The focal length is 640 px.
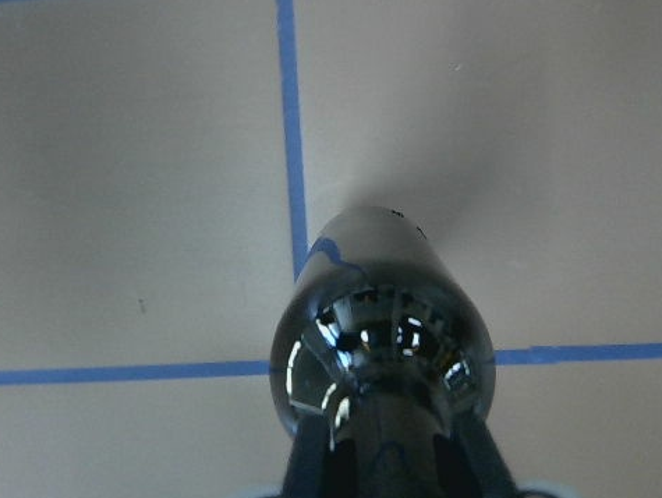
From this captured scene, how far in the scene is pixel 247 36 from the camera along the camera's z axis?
14.72 inches

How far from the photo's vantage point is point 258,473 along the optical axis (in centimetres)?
43.0

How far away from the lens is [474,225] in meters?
0.386

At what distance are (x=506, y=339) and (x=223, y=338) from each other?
0.177 m

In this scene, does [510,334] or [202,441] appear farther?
[202,441]

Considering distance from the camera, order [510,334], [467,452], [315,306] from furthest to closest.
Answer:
[510,334] → [315,306] → [467,452]

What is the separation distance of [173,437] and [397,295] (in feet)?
0.917

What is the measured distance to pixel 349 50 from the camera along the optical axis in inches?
14.60

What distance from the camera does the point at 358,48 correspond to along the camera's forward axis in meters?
0.370

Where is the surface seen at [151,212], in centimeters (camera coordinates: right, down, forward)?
(-11.1, -2.3, 40.1)

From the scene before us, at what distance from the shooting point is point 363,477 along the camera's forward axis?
0.132 meters

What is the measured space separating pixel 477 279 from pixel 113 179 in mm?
231

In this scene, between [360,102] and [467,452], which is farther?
[360,102]

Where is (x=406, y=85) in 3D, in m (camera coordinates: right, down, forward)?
(0.044, -0.096, 0.372)

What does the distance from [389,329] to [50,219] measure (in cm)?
28.9

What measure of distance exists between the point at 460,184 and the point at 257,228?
12.6cm

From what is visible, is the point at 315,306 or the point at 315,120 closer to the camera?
the point at 315,306

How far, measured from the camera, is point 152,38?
1.242 feet

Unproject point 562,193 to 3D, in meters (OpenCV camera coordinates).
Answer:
(0.137, -0.033, 0.377)

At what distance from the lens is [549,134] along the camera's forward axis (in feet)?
1.217

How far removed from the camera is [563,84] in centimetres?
36.4

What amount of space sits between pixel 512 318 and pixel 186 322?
204mm

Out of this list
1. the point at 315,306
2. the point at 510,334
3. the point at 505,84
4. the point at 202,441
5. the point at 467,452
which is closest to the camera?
the point at 467,452
